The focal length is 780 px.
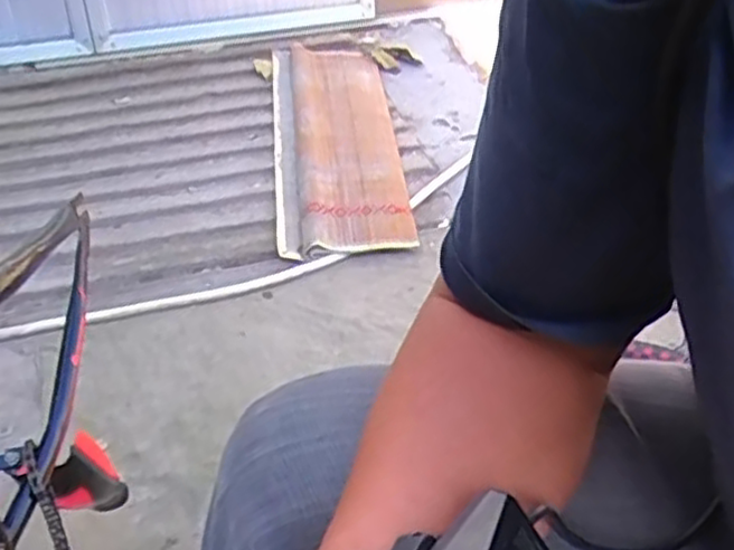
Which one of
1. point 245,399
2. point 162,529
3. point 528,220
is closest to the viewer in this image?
point 528,220

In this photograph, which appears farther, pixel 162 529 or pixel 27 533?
pixel 162 529

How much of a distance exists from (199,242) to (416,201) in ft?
1.499

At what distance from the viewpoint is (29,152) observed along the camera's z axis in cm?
170.8

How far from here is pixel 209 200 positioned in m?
1.657

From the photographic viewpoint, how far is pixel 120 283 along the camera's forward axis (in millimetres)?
1508

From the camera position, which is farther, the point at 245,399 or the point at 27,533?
the point at 245,399

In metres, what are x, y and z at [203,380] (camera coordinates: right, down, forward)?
(-0.276, 0.178, 1.314)

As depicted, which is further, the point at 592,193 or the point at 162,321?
the point at 162,321

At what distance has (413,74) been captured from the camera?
1.848m

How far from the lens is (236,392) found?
127.5 cm

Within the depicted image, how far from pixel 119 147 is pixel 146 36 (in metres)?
0.275

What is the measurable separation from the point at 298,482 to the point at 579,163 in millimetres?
207

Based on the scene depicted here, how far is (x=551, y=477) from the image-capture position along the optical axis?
12.64 inches

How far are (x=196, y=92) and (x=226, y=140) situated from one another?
13.3 cm

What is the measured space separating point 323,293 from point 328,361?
0.525 feet

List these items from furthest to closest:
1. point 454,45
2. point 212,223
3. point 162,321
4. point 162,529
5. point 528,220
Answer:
point 454,45 → point 212,223 → point 162,321 → point 162,529 → point 528,220

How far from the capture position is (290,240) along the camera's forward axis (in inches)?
61.98

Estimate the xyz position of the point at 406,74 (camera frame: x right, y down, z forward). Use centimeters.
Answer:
(9.4, -47.4, 183.8)

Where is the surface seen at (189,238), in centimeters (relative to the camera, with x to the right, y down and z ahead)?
(-36.3, -7.4, 159.6)

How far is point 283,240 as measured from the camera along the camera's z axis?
1567mm

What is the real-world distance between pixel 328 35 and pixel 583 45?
168.2 centimetres

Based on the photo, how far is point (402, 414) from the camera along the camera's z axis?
32.5 cm
